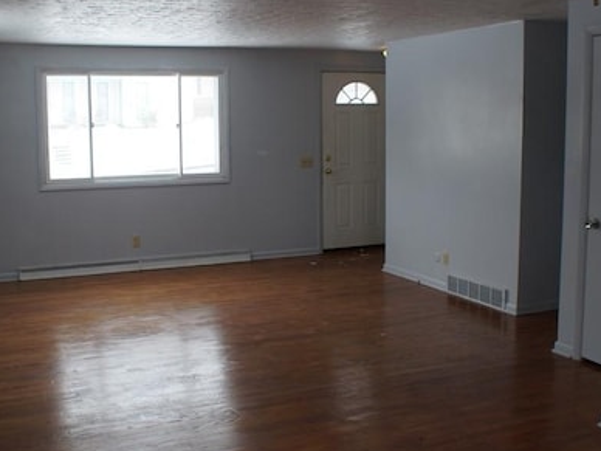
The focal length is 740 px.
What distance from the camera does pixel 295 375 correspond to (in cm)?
447

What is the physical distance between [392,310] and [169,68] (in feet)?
11.5

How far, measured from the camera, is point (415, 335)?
17.3 feet

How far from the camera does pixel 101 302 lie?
6.33m

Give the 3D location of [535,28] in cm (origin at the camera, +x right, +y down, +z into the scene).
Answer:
(175, -147, 548)

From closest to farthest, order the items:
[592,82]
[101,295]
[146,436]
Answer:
[146,436] < [592,82] < [101,295]

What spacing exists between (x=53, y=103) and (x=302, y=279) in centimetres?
300

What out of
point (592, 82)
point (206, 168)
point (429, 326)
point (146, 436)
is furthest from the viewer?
point (206, 168)

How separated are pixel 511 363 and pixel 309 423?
159cm

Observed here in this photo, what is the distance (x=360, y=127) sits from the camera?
854 centimetres

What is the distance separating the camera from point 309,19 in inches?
208

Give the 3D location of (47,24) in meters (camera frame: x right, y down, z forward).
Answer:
(-1.89, -1.50, 5.50)

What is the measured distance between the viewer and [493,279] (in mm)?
5972

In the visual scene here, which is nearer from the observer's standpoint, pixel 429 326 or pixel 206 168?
pixel 429 326

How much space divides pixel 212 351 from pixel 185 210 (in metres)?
3.13

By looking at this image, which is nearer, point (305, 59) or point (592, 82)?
point (592, 82)

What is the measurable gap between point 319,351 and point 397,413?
1117mm

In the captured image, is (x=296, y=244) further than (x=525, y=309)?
Yes

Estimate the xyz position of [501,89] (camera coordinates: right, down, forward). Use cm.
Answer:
(157, -106, 575)

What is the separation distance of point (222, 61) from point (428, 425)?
5.12m

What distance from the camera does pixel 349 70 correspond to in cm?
833

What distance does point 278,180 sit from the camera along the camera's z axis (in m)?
8.22

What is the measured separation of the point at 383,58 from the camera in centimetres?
849
